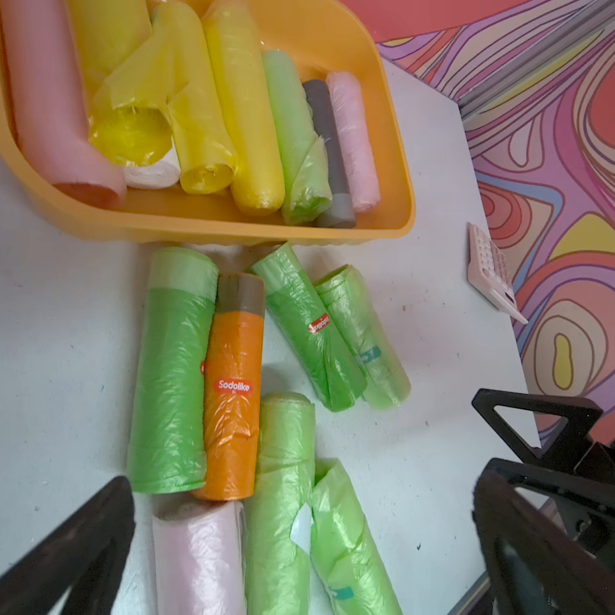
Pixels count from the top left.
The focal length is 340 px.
Right now, the pink roll at (344, 86) is 394 millimetres from the gripper tips.
The camera is separated from the light green roll at (341, 289) by 318 millimetres.
The TCP must translate sideways to align with the light green roll at (341, 289), by 39 millimetres right.
